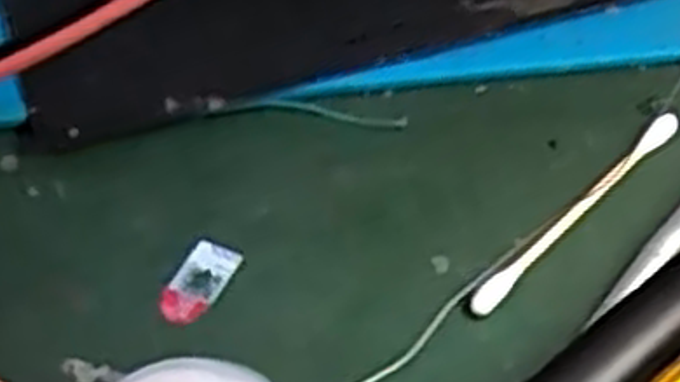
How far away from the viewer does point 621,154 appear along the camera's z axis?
27.9 cm

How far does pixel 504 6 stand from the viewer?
30.1cm

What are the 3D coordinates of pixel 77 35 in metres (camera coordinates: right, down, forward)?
(-0.053, -0.032, 0.261)

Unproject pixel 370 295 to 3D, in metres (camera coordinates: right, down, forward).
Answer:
(0.006, 0.022, 0.257)

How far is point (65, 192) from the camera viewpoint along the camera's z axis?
0.28 m

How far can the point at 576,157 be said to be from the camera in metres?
0.28

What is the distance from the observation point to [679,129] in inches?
11.12

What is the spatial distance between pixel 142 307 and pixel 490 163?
83 mm

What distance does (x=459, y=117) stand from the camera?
28.9 centimetres

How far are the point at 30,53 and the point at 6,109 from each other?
0.070 feet

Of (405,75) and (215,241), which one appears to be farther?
(405,75)

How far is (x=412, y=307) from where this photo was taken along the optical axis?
0.26 meters

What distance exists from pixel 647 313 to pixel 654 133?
60mm

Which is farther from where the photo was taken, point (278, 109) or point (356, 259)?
point (278, 109)

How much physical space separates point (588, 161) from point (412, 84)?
0.05 m

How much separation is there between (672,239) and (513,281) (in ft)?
0.11

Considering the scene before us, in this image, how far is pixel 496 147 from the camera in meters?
0.28

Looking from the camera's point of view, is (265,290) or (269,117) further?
(269,117)

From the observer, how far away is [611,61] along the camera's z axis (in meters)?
0.30

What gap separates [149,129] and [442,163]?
67mm

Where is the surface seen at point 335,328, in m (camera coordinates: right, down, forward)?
(-0.001, 0.028, 0.252)
